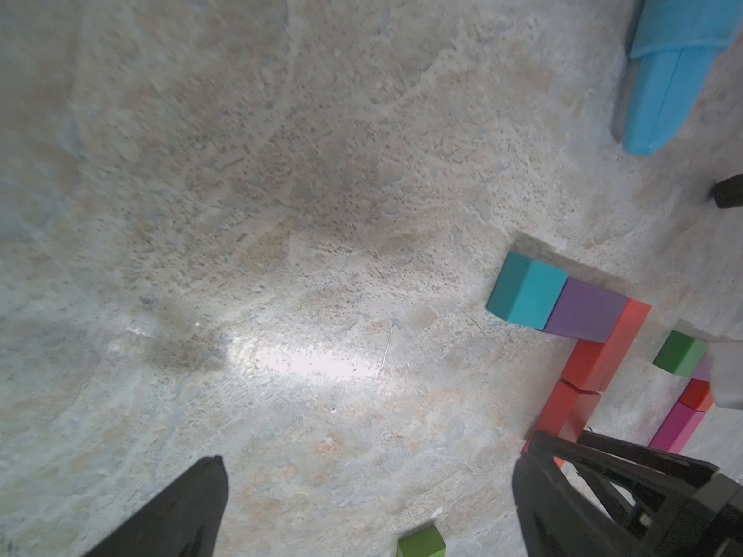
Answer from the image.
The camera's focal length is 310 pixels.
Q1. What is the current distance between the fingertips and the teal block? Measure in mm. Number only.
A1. 101

